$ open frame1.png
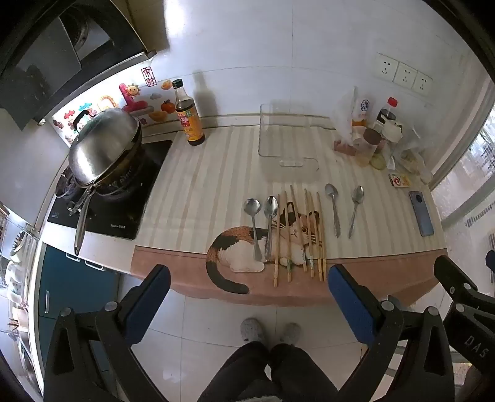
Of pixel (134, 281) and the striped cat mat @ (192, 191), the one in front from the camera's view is the striped cat mat @ (192, 191).
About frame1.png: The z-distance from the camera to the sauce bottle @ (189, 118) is 48.4 cm.
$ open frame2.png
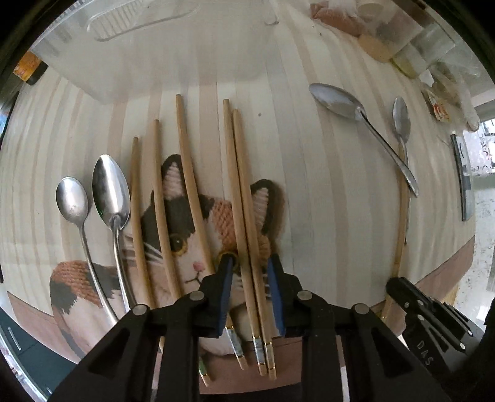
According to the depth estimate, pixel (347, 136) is 13.5 cm from the camera.
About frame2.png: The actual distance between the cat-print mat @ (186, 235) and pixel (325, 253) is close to 10.1 cm.
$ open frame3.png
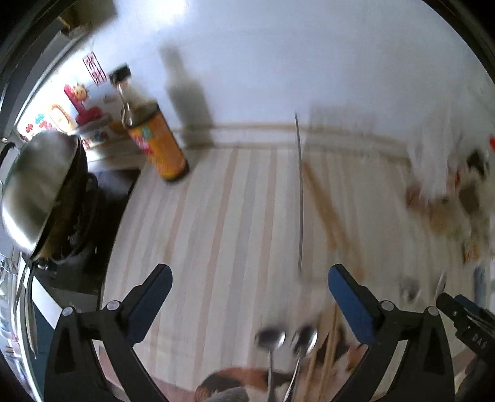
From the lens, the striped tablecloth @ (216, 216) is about 29.8 cm away.
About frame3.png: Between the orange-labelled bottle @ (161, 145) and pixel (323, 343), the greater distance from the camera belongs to the orange-labelled bottle @ (161, 145).
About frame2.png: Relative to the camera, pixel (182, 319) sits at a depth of 6.0 cm.
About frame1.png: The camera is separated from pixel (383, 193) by 45.2 cm.
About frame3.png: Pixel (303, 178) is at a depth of 31.2 cm.
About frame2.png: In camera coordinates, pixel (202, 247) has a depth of 12.1 cm.
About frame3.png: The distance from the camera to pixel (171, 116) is 31.7 cm.
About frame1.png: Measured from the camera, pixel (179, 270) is 39.2 cm away.
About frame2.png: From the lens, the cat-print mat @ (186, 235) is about 12.3 cm away.
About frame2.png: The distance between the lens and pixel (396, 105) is 14.0 cm.
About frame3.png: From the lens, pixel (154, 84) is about 24.6 cm away.
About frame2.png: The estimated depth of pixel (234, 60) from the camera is 12.6 cm.
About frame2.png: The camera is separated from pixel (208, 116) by 12.4 cm.
